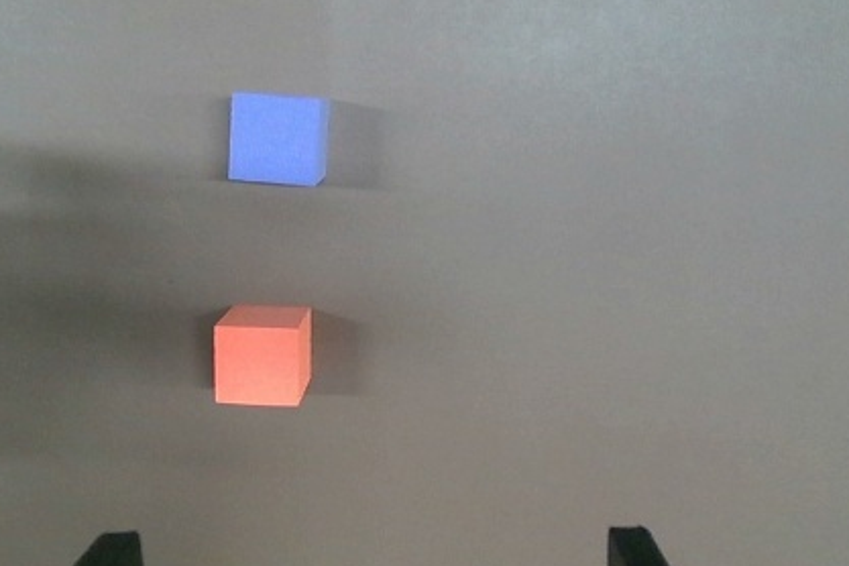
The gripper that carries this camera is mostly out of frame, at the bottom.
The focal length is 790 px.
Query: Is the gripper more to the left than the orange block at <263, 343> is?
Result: No
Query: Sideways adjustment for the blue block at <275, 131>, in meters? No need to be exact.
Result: 0.09 m to the left
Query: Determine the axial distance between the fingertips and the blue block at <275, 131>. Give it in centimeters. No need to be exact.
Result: 40 cm
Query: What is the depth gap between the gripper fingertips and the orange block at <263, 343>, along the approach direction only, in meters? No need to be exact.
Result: 0.41 m
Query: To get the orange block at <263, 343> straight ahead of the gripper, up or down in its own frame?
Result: Down
